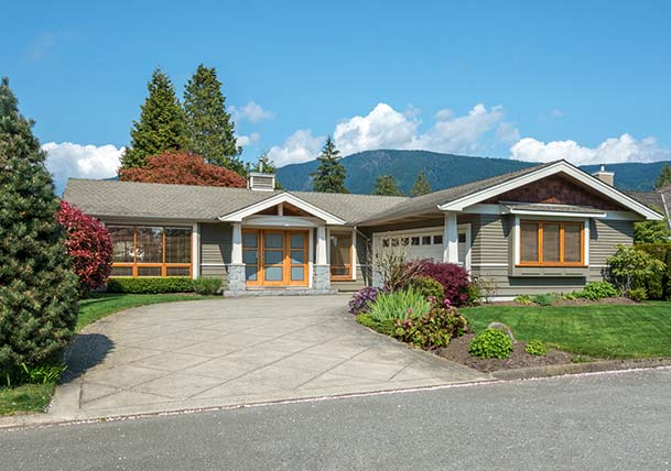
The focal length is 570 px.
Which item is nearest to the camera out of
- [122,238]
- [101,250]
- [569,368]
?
[569,368]

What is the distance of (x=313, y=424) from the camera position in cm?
521

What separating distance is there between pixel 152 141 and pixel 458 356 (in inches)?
1533

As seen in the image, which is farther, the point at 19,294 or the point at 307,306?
the point at 307,306

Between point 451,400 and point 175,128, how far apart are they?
135ft

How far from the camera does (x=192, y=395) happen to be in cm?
618

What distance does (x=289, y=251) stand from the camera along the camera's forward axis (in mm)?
20594

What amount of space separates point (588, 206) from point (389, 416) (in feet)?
46.7

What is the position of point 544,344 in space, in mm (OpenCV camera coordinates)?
(3161, 1655, 8531)

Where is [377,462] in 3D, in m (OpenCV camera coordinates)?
(0.31, 1.70, 4.21)

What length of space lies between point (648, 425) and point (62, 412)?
553cm

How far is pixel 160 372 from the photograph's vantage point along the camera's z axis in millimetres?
7184

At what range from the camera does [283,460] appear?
4258 millimetres

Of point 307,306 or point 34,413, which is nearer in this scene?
point 34,413

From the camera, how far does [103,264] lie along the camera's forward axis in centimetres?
1480

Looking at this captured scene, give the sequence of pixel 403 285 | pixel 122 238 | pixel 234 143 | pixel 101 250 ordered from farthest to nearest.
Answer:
1. pixel 234 143
2. pixel 122 238
3. pixel 101 250
4. pixel 403 285

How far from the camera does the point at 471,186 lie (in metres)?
18.0

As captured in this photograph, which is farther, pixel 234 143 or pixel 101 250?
pixel 234 143

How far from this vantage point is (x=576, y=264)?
55.2 feet

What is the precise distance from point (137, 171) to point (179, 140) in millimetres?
7041

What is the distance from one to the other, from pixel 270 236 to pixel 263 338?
10.9 m

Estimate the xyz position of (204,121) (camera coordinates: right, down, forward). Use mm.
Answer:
(-10776, -9372, 46438)

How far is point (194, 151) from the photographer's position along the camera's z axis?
45.0 meters
